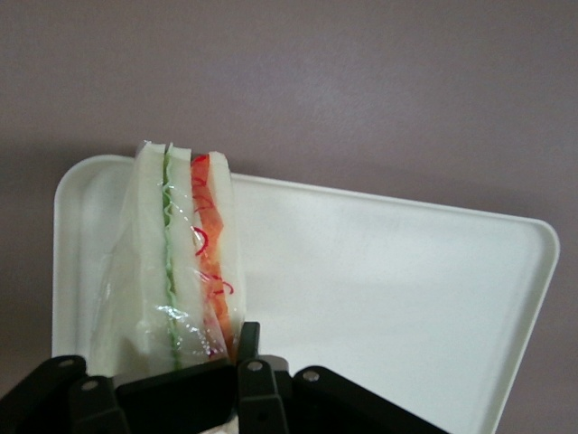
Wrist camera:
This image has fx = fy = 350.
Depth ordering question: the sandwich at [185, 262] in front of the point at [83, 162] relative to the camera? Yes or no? Yes
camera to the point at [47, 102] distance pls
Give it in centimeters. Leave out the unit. 21.3
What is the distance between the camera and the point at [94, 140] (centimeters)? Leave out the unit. 22.3
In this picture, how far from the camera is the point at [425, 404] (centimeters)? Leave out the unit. 32.5
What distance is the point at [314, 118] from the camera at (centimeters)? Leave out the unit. 24.5
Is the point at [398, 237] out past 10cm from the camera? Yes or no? Yes
